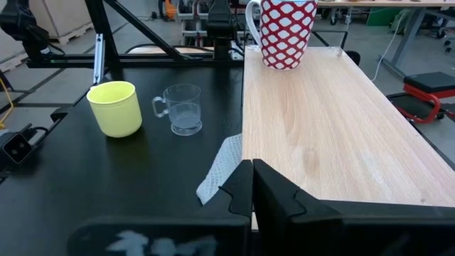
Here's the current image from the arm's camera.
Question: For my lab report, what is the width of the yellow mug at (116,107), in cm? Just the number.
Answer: 8.3

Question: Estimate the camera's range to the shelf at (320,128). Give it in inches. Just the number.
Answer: 10.4

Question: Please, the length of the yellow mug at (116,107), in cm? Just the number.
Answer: 11.8

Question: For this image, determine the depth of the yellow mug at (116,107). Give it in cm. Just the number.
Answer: 42.0

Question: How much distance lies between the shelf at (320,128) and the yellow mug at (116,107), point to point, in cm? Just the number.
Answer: 35.4

